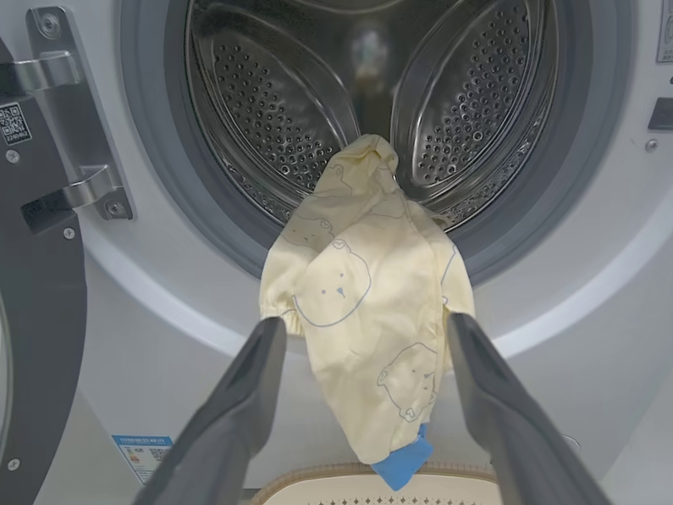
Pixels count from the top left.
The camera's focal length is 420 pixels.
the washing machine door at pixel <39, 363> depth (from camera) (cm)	24.8
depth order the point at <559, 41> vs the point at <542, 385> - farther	point at <542, 385>
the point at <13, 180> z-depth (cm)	22.6
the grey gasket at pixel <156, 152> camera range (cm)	28.4
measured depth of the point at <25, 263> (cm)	23.5
